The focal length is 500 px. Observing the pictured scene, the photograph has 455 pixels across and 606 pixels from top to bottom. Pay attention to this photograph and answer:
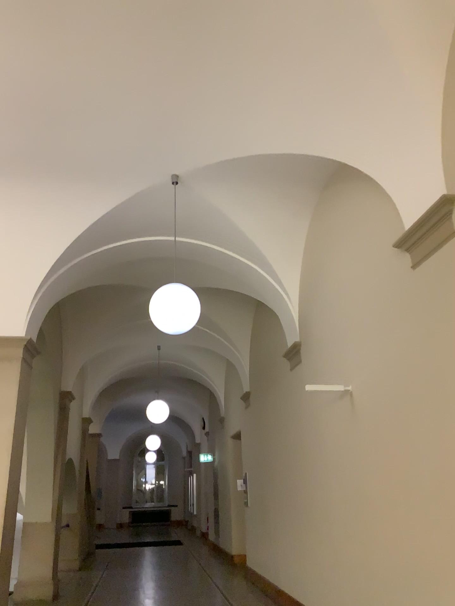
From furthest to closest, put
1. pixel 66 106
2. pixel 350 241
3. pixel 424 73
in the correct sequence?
pixel 350 241, pixel 66 106, pixel 424 73

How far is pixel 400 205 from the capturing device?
3.81 metres

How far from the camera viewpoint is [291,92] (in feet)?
13.1

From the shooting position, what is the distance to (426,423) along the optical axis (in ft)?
11.4

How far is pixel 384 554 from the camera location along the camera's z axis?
397 centimetres

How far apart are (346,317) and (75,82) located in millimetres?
3151

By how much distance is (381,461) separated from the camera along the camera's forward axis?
13.4ft

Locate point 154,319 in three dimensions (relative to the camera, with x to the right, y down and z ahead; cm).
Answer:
(-68, 22, 473)

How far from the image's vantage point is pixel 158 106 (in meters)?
4.38

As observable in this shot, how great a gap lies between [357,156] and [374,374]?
1.82m

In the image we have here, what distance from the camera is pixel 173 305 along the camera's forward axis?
461cm

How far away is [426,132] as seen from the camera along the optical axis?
136 inches

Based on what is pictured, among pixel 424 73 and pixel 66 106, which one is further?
pixel 66 106

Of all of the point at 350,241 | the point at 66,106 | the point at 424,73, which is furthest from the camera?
the point at 350,241

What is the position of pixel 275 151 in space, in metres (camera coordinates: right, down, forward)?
(0.45, -1.36, 4.72)

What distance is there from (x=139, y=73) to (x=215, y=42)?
0.68m

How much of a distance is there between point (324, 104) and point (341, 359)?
7.78ft

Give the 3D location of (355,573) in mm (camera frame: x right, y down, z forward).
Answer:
(1114, 2390, 4355)

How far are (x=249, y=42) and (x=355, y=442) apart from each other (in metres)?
3.45

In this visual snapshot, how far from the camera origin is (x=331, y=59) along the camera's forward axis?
3.59m

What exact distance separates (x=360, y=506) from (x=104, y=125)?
4.08 metres
